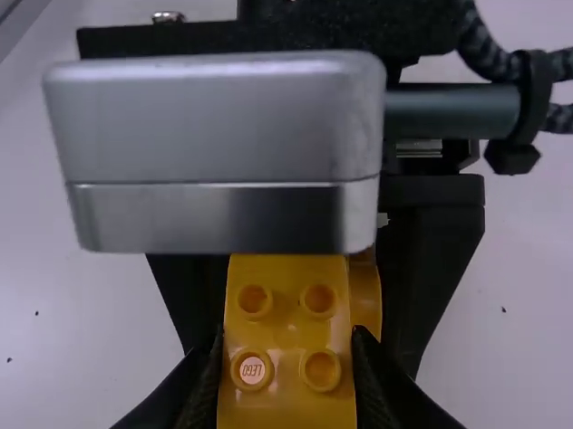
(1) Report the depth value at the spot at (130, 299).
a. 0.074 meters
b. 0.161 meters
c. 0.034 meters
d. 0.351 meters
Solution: b
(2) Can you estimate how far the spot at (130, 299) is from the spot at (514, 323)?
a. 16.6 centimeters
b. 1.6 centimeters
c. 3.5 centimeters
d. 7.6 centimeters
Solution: a
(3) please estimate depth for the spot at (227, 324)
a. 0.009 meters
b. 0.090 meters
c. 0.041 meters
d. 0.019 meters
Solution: b
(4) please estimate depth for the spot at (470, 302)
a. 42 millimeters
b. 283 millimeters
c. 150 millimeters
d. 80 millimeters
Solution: c
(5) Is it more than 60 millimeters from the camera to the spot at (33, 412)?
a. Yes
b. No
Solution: a
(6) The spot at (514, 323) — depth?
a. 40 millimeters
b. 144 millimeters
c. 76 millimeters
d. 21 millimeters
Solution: b
